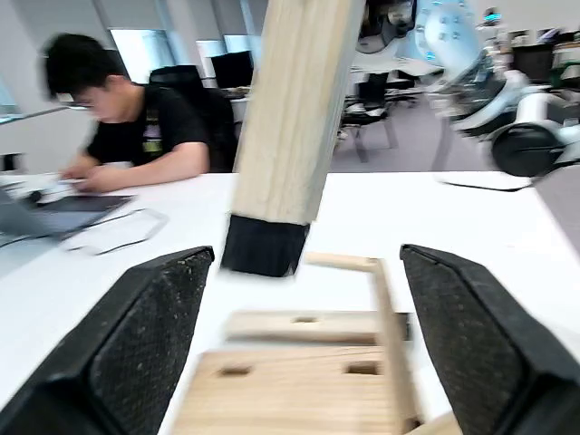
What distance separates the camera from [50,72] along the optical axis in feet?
2.603

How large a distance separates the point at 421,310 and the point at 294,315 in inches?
11.09

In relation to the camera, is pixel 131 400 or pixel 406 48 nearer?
pixel 131 400

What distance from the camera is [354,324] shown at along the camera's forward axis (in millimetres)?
329

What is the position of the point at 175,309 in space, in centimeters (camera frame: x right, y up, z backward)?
(-3.4, -2.0, -7.4)

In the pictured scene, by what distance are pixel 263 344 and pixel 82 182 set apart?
934 millimetres

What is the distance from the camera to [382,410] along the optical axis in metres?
0.245

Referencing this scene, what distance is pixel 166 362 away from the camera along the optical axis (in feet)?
0.229

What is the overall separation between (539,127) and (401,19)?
0.526 feet

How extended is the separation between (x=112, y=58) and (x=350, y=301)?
1056 millimetres

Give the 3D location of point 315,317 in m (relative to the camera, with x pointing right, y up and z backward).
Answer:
(0.020, -0.104, -0.346)

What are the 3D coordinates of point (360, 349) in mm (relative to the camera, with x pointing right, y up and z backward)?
(65, -124, -299)

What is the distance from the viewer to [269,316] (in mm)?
358

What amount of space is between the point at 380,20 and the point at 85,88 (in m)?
0.975

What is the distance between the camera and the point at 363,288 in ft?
1.317

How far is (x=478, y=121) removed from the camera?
0.287 meters

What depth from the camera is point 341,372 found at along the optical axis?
279 millimetres

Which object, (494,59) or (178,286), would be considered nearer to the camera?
(178,286)

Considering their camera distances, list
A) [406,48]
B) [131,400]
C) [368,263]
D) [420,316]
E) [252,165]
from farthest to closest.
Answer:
[368,263] > [406,48] > [252,165] > [420,316] > [131,400]

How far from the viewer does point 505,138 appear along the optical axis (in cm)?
26.9

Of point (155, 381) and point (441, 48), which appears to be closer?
point (155, 381)

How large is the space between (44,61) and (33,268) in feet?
2.083

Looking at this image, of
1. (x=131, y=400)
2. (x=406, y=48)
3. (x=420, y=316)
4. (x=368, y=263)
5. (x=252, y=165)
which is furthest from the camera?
(x=368, y=263)
